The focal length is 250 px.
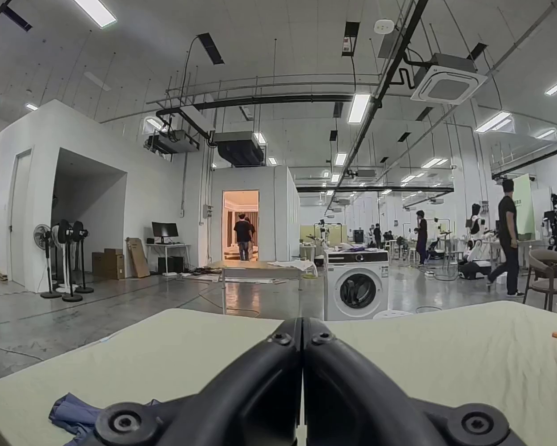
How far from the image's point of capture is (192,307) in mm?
3402

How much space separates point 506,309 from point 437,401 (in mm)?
916

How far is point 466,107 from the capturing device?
608.1cm

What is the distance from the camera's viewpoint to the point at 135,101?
6924 mm

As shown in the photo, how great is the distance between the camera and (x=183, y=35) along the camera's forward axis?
4442 mm

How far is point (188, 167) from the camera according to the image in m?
7.03

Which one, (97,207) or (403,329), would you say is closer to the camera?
(403,329)

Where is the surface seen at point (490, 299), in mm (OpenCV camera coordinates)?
(3028, 1172, 2668)

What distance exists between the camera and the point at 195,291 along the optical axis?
176.23 inches

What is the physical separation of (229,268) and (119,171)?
4.38 meters

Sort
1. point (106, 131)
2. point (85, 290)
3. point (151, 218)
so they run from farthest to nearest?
point (151, 218), point (106, 131), point (85, 290)

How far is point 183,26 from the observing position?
416.7 cm

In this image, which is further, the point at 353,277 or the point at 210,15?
the point at 210,15

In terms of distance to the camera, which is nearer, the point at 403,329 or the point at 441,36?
the point at 403,329

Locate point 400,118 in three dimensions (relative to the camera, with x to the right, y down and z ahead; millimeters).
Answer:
(4494, -3879, 8121)

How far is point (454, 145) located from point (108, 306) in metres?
9.32

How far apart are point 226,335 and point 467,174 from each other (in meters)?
7.94

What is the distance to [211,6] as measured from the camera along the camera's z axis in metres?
3.65

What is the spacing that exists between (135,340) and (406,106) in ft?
30.20

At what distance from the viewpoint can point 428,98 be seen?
136.67 inches

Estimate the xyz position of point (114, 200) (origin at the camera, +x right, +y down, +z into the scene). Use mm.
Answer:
(-3792, -469, 5036)

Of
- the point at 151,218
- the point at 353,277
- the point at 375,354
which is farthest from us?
the point at 151,218

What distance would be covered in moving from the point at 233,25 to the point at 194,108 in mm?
2078
